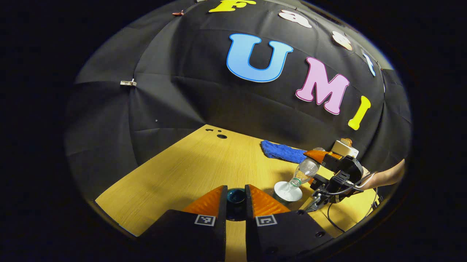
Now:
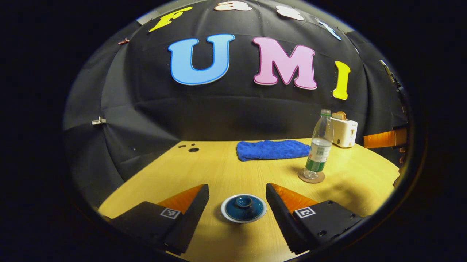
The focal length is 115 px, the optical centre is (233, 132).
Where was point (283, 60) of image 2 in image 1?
[323, 83]
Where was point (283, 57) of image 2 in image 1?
[324, 81]
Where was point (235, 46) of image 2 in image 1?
[290, 58]
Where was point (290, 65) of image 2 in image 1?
[326, 89]
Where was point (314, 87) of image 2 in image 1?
[337, 113]
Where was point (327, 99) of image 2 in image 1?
[342, 125]
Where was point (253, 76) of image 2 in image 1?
[295, 90]
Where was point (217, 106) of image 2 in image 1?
[257, 104]
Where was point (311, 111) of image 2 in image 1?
[326, 131]
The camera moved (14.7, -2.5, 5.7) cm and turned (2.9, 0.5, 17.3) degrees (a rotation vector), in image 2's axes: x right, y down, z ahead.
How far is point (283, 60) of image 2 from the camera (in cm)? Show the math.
Match in image 1: (323, 83)
Lens distortion: too large to triangulate
Depth ~ 41.5 cm
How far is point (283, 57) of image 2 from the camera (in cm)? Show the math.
Match in image 1: (324, 81)
Lens distortion: too large to triangulate
Depth ~ 40.8 cm
